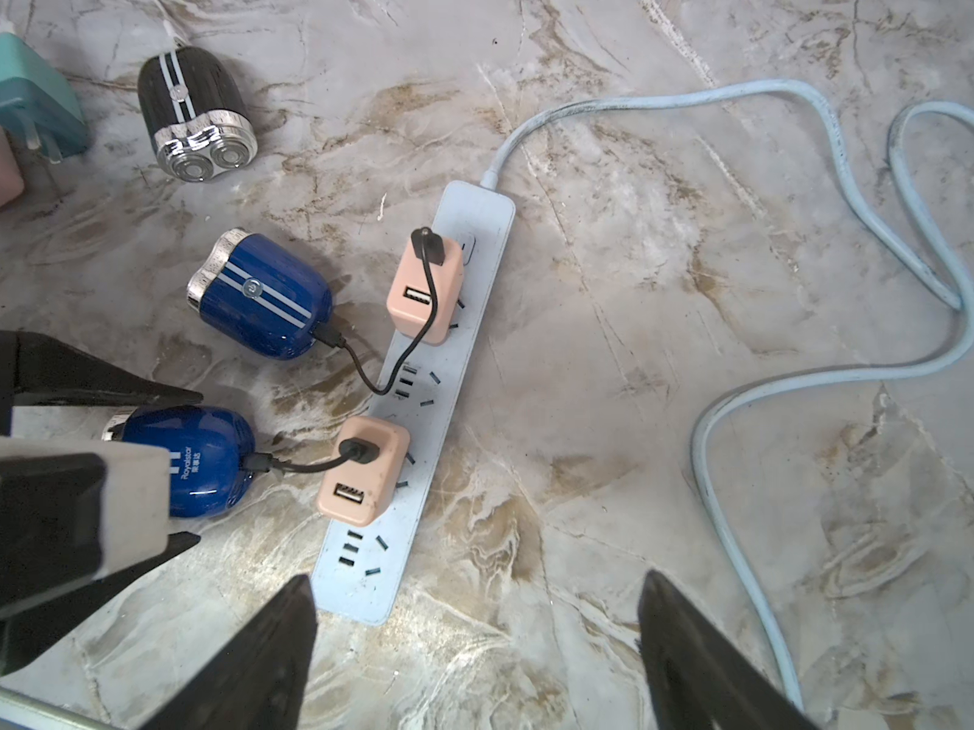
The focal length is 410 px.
* **fingertips to the teal charger at x=30, y=100:** 342 mm.
